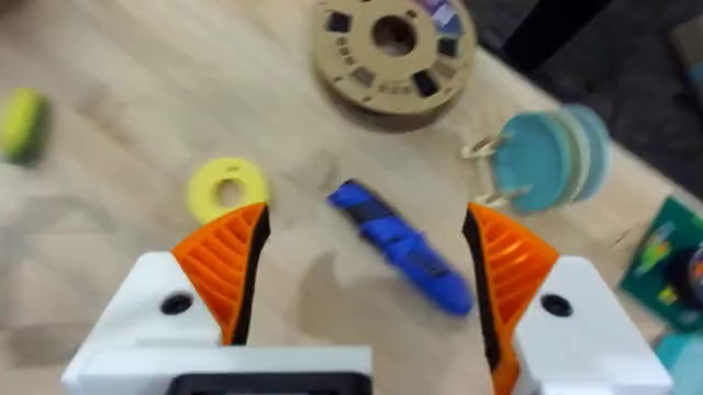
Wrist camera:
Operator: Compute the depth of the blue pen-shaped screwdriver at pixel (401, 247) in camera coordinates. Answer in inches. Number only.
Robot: 17.9
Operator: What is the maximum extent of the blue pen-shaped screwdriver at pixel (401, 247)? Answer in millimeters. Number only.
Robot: 204
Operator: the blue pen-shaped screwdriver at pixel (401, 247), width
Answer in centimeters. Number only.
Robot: 5.0
